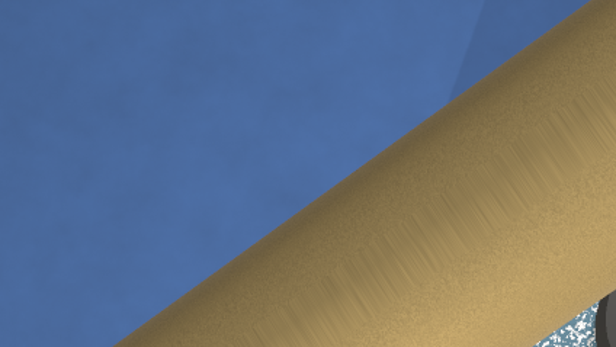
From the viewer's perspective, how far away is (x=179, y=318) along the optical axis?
44.7cm

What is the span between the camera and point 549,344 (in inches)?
42.63

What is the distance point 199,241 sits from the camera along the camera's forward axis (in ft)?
5.781

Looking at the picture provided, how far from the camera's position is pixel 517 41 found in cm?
179.5

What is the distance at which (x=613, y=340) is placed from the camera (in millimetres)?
1045
